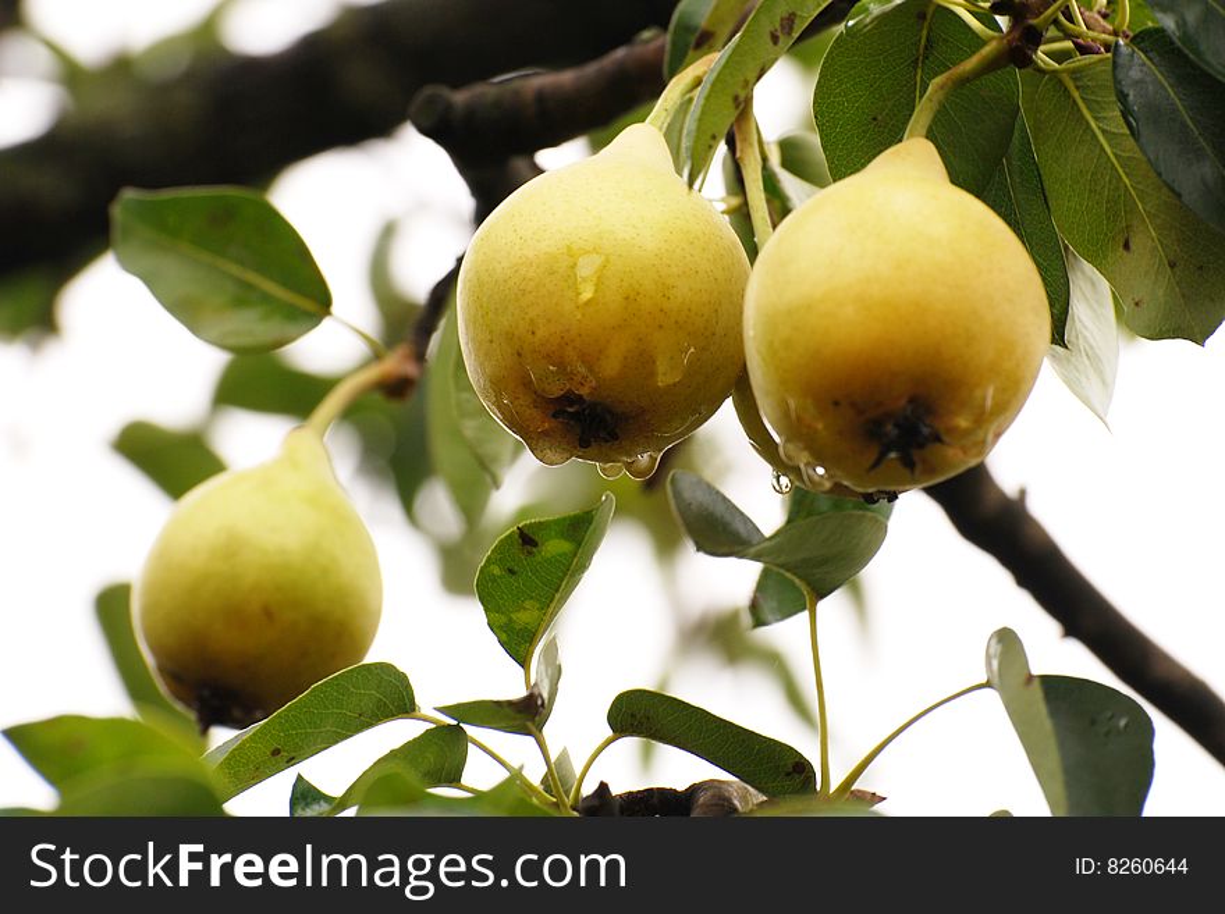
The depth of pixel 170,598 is 0.662 m.
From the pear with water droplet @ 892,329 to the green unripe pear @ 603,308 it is 0.064 m.
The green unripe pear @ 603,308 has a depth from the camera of 0.478 m.
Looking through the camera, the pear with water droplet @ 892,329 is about 0.448 m away.
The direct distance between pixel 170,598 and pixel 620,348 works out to 0.231 m.
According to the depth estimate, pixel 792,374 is 0.454 m from the camera.
